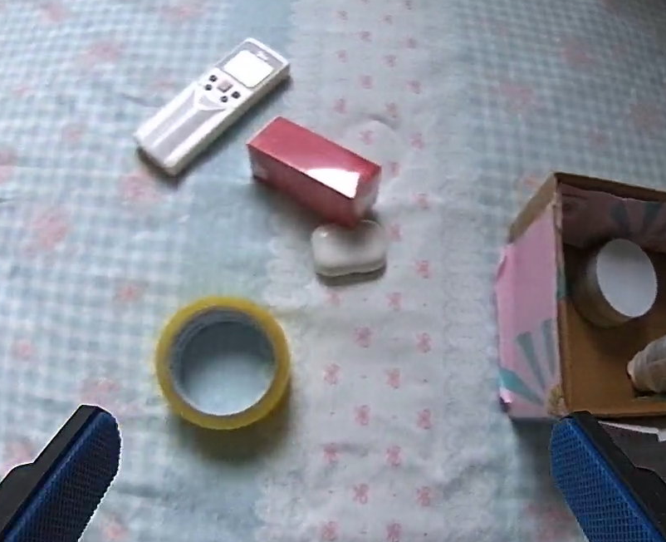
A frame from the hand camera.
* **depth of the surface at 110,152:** 0.426 meters
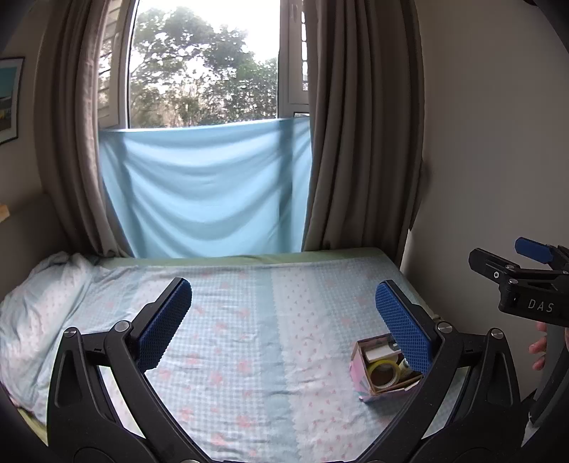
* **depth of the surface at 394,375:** 0.438 meters
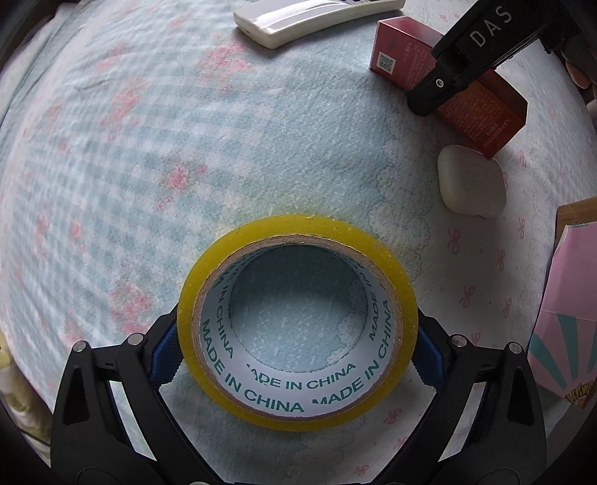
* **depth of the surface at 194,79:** 0.123 meters
